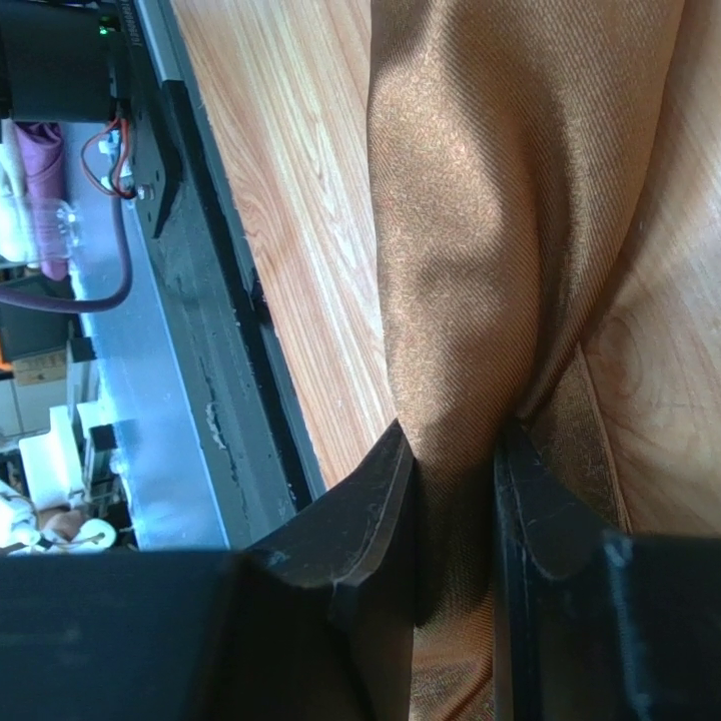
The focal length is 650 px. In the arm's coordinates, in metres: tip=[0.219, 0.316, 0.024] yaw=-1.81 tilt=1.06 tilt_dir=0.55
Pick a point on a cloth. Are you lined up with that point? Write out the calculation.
Cloth: at (517, 81)
Where the gripper would land if lowered vertically: (496, 420)
Gap right in the picture ≈ 0.027 m
Gap up in the picture ≈ 0.071 m
Picture right, in the arm's axes = (cos(yaw), sin(yaw)) = (cos(-1.81), sin(-1.81)) = (-0.237, -0.972)
Picture up, in the arm's axes = (-sin(yaw), cos(yaw)) = (0.972, -0.237)
Move = gap right × picture right + gap up × picture up = 0.027 × (-0.237, -0.972) + 0.071 × (0.972, -0.237) = (0.063, -0.043) m
Target = tip + move = (0.219, 0.316) + (0.063, -0.043) = (0.282, 0.273) m
Distance to move = √(0.063² + (-0.043)²) = 0.076 m
Lined up (within 0.02 m)? 0.076 ≥ 0.02, so no
